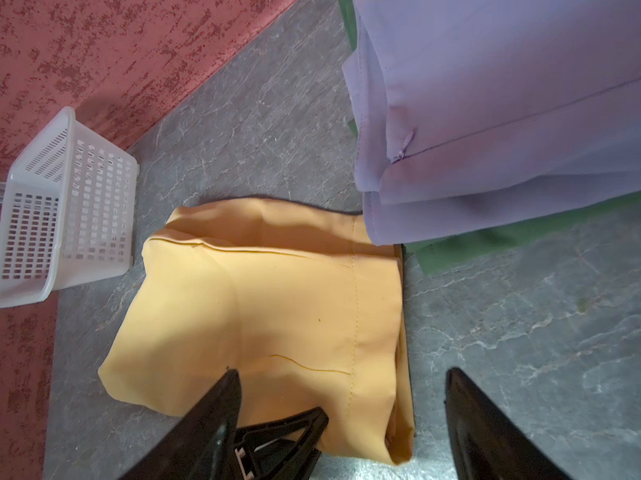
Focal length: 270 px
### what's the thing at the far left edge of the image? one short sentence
It's a white plastic basket with holes in its sides.

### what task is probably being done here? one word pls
Folding

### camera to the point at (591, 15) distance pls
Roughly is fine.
12 cm

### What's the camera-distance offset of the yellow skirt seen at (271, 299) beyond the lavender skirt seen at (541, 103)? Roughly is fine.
15 cm

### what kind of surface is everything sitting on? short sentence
Things are on a gray surface with a marble-like pattern.

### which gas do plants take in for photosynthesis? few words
Carbon dioxide

